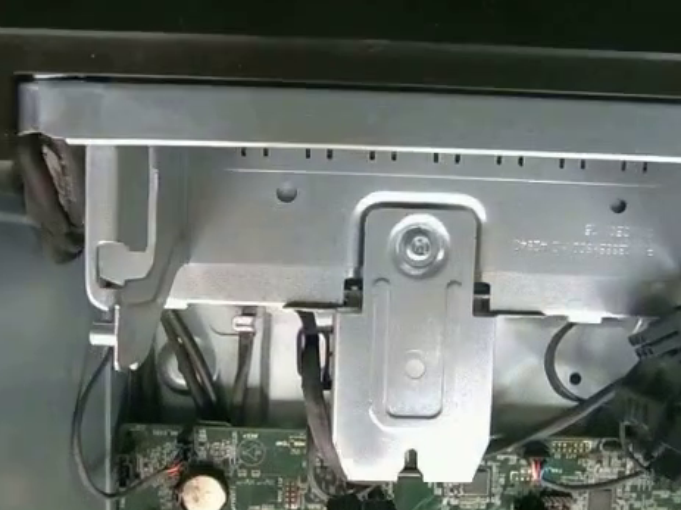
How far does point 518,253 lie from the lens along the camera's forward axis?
18.1cm

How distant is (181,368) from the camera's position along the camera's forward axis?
268mm

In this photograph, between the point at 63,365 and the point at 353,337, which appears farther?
the point at 63,365

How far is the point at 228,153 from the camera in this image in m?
0.177

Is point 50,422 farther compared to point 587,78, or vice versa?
point 50,422

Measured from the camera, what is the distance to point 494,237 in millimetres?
181

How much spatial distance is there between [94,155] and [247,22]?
0.130ft

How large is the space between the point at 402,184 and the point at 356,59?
0.242 feet

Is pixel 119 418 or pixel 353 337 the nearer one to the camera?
pixel 353 337

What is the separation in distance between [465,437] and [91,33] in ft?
0.486

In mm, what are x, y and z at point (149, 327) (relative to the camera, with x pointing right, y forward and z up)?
(-47, 140, -18)

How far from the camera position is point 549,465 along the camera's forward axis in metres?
0.265

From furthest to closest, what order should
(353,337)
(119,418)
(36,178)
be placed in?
(119,418)
(353,337)
(36,178)

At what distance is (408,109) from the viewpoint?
0.363ft

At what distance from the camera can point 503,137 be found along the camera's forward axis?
11.1cm

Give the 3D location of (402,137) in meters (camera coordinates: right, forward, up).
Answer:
(0.011, 0.111, 0.022)

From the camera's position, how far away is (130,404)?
10.60 inches

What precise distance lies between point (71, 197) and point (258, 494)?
169 mm

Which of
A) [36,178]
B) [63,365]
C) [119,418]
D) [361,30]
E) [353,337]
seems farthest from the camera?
[119,418]

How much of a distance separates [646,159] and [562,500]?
20.7cm

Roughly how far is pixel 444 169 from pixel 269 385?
14.6 cm

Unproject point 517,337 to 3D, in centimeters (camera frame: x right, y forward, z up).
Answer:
(8.5, 27.8, -4.0)

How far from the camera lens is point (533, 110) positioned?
0.111 m
